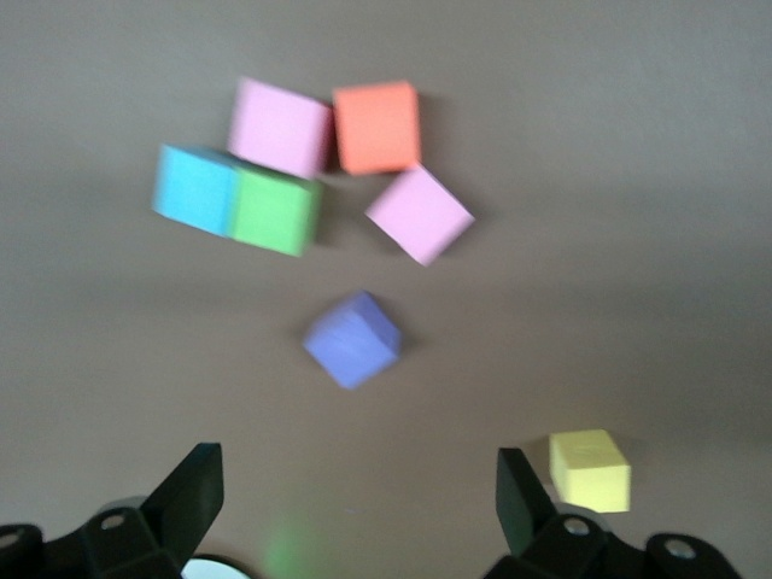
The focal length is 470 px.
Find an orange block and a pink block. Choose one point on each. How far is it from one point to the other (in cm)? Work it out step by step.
Orange block: pixel (376, 115), depth: about 36.6 cm
Pink block: pixel (416, 210), depth: about 39.0 cm
Difference in the image plane: about 7.8 cm
Depth difference = 39.0 - 36.6 = 2.4 cm
Straight-line distance = sqrt(difference in the image plane^2 + depth difference^2) = sqrt(7.8^2 + 2.4^2) = 8.2 cm
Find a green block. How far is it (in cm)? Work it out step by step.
Position in the image: (278, 204)
Edges: (265, 247), (282, 174)
Span in pixels = sqrt((282 - 265)^2 + (247 - 174)^2) = 75 px
Actual span: about 6.4 cm
Depth = focal length * actual span / span in pixels = 470 * 6.4 / 75 = 40.1 cm
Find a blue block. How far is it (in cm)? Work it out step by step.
Position in the image: (352, 340)
Edges: (323, 367), (385, 317)
Span in pixels = sqrt((385 - 323)^2 + (367 - 317)^2) = 80 px
Actual span: about 7.7 cm
Depth = focal length * actual span / span in pixels = 470 * 7.7 / 80 = 45.2 cm
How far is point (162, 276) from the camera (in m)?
0.48
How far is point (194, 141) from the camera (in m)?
0.44
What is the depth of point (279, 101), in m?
0.37
